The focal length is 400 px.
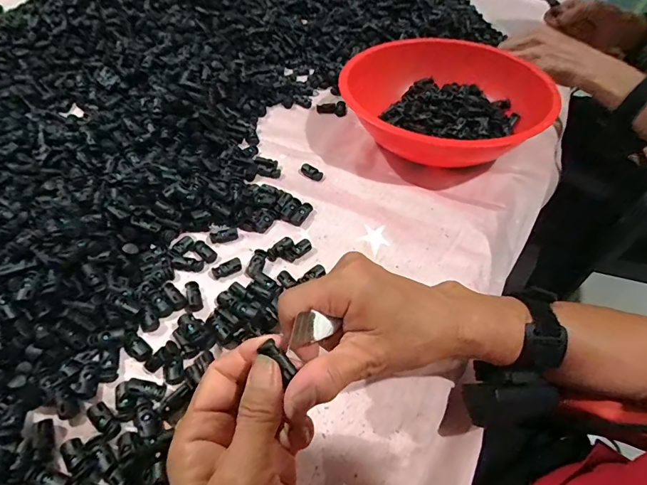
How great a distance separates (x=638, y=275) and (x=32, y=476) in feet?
2.560

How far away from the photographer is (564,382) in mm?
297

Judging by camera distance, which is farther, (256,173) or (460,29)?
(460,29)

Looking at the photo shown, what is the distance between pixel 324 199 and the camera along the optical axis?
44.3 cm

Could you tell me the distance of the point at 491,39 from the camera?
2.055ft

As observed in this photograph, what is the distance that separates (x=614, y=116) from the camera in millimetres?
517

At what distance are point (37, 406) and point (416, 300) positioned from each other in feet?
0.933

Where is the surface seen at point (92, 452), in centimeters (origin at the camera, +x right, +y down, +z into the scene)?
(-15.6, 14.3, 27.6)

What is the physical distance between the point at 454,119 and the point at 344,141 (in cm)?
13.8

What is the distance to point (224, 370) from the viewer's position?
0.754 feet

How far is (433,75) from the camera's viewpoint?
554 mm

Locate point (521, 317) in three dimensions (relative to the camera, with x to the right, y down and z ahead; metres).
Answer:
(0.139, 0.053, 0.275)

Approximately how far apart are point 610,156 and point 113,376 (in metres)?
0.690

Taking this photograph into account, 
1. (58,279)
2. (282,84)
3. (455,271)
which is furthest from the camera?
(282,84)

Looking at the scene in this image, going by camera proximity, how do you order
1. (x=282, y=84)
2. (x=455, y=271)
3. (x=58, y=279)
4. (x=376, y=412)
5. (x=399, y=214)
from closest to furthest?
(x=376, y=412) < (x=58, y=279) < (x=455, y=271) < (x=399, y=214) < (x=282, y=84)

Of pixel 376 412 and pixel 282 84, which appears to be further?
pixel 282 84

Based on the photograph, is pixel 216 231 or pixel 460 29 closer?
pixel 216 231

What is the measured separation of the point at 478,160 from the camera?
1.409 feet

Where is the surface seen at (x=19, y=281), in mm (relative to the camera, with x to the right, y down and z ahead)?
(-237, 31, 320)

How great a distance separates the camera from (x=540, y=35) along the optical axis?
515 mm

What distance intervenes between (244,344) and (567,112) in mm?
578

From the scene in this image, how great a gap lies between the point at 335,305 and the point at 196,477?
11.0cm

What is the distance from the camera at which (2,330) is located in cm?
30.2
